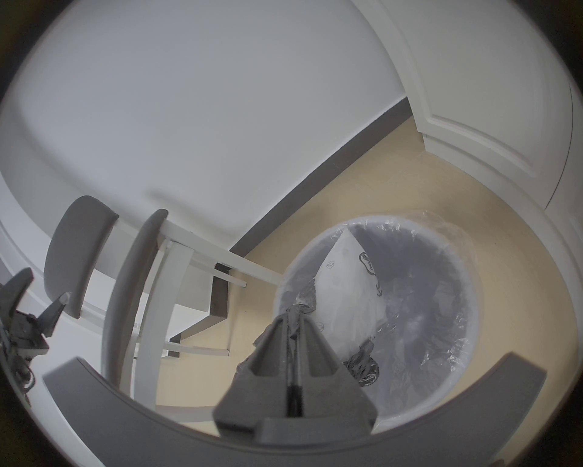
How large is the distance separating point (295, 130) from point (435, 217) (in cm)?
49.8

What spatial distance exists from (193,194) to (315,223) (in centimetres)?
49.4

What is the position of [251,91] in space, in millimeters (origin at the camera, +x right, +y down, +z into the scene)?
(-121, -432, 363)

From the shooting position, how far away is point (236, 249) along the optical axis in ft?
2.575

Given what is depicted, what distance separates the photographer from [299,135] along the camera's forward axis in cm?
49.3

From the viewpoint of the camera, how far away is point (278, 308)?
0.682 feet

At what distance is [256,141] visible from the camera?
1.570 feet

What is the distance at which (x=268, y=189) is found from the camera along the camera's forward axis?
2.016 feet

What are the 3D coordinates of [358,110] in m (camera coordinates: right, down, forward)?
(0.244, -0.451, 0.454)

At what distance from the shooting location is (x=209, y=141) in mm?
437

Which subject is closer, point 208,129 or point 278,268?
point 208,129

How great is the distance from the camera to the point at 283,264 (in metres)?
0.604

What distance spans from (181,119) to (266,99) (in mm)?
279

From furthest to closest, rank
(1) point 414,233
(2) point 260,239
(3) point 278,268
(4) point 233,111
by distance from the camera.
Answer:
(2) point 260,239 > (3) point 278,268 > (4) point 233,111 > (1) point 414,233

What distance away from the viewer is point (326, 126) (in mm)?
485

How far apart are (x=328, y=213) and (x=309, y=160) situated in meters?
0.214

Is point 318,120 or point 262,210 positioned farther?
point 262,210

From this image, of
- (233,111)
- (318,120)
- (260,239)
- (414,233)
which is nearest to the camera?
(414,233)

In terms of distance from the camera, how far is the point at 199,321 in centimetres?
68.5

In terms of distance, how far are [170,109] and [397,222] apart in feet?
2.122

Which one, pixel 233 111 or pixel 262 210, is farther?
pixel 262 210

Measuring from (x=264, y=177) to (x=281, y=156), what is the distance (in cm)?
10.2

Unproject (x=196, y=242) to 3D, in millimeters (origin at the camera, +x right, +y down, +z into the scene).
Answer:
(-167, 14, 251)
